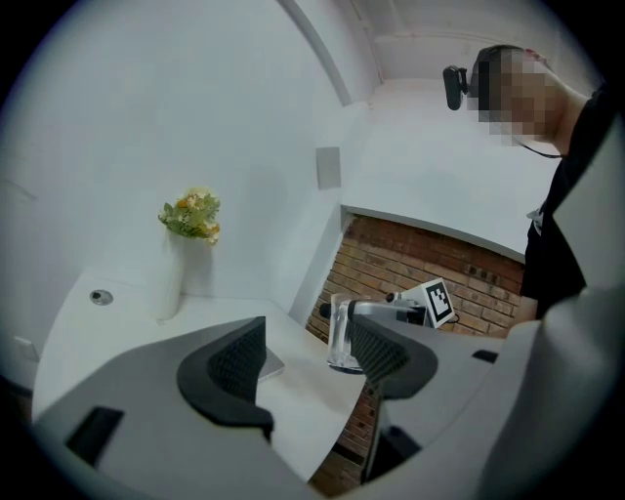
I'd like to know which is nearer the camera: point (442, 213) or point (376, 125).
Point (442, 213).
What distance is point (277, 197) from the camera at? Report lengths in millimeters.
About 640 millimetres.
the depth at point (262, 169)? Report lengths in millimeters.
About 534 millimetres.
